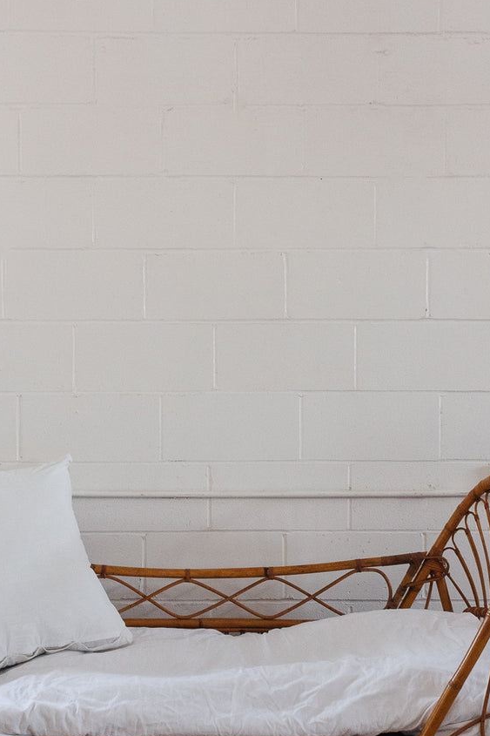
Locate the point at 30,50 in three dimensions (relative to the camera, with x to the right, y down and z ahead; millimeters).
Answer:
(-624, -915, 2690)

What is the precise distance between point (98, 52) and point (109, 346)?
85cm

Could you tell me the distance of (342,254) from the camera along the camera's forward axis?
2720 mm

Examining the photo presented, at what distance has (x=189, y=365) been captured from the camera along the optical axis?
2672mm

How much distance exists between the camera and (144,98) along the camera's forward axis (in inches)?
106

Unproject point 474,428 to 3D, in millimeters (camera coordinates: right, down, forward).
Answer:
(673, 183, 2721)

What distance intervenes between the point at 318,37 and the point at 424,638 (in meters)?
1.72

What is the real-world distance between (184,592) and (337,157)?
4.42 feet

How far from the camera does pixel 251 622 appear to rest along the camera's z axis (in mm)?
2488

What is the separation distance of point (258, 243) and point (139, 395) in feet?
1.85

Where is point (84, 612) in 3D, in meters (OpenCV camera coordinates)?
(-0.39, 0.60, 2.17)

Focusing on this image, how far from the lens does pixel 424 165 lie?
9.02ft

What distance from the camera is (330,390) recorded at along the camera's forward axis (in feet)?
8.86

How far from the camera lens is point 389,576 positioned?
8.75 feet

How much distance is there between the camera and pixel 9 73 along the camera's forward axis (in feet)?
8.80

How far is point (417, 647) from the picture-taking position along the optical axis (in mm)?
1998

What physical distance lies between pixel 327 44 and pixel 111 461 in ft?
4.47

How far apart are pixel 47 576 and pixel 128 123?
1.34 m
